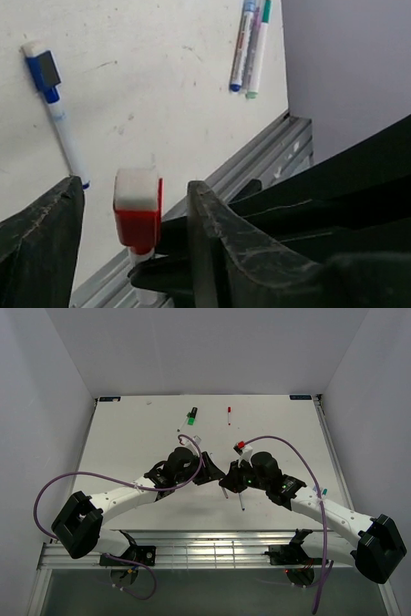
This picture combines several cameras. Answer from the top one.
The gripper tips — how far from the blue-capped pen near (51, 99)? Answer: That's about 0.161 m.
